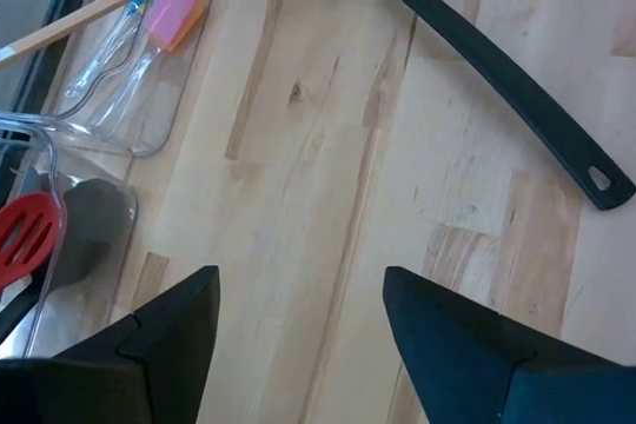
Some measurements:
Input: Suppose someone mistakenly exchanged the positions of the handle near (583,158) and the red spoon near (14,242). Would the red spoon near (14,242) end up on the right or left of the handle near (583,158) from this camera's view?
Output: Right
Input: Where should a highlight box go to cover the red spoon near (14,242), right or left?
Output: Left
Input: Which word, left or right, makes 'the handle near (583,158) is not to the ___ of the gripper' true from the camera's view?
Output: Left
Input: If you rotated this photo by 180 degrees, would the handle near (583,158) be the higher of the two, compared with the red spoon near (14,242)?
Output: No
